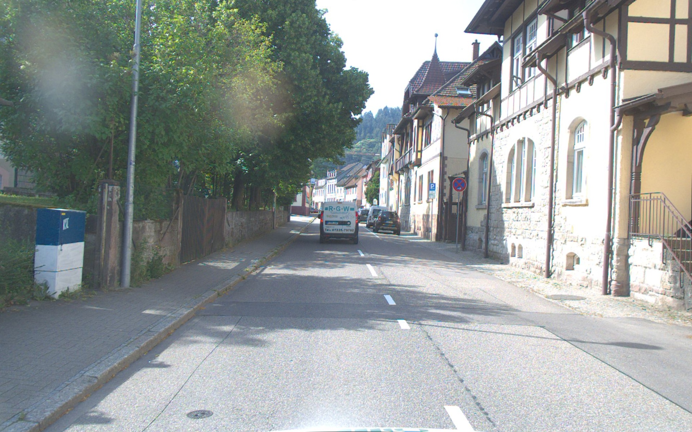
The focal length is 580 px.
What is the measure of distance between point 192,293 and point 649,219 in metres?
9.14

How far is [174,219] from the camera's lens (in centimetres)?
1241

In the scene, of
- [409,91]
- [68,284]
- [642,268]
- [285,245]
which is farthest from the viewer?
[409,91]

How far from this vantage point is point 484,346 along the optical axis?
21.9ft

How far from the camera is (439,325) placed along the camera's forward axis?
25.7 ft

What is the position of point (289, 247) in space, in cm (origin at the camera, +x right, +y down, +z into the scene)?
(-238, 126, 2237)

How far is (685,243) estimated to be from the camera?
34.9 feet

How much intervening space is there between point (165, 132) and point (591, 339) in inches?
282

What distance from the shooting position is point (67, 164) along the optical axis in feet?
35.6

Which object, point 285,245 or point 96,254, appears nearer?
point 96,254

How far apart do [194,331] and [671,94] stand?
9157 mm

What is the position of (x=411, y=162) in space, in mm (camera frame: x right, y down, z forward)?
(4795, -3794, 46582)

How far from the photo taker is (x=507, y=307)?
9.68 meters

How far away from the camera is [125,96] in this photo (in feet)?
31.2

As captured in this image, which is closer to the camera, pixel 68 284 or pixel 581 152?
pixel 68 284

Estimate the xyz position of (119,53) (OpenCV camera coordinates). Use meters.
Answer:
(-4.29, -2.81, 10.75)

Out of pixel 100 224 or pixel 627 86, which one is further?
pixel 627 86

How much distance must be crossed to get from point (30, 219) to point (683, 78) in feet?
41.2

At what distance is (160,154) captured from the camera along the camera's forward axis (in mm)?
9903

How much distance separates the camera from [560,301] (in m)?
11.0

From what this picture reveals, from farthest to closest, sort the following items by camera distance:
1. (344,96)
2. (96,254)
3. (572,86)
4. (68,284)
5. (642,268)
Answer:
1. (344,96)
2. (572,86)
3. (642,268)
4. (96,254)
5. (68,284)

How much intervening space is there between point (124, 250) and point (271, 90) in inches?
591

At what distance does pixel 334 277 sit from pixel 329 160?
69.6 ft
